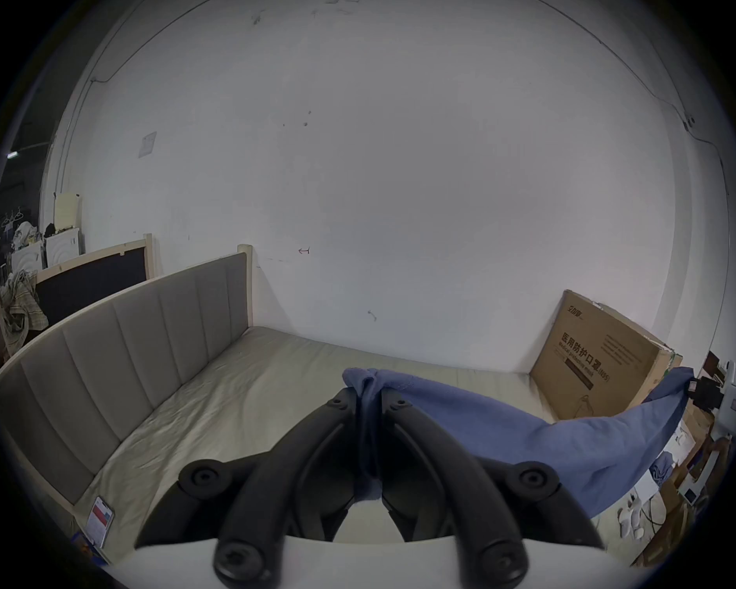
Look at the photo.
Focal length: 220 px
| depth to the spot at [386, 185] (millimetres) | 794 |
| viewer distance to the spot at [305, 337] (millimetres) | 1042 |
| viewer distance to the spot at [526, 376] (millimetres) | 940 |
| depth reading for the spot at [393, 233] (millimetres) | 851 |
